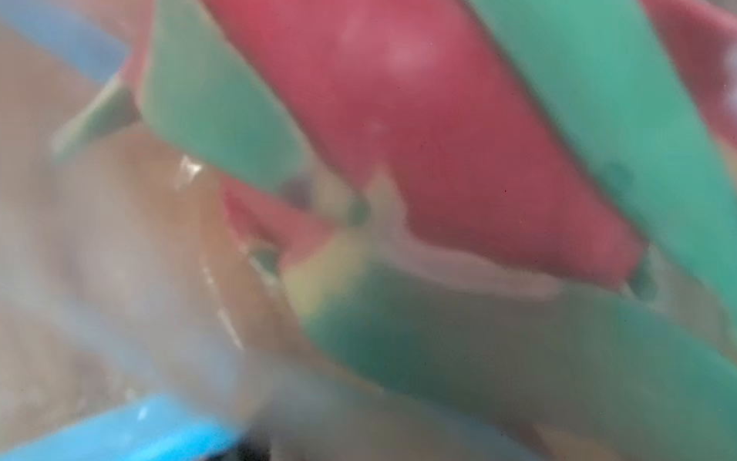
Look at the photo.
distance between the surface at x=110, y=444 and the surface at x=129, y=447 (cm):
0.4
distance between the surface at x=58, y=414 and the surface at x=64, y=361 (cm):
0.9
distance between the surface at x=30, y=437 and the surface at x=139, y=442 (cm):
2.0
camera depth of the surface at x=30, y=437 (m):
0.112
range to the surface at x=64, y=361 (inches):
4.6
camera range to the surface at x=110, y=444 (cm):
11.4
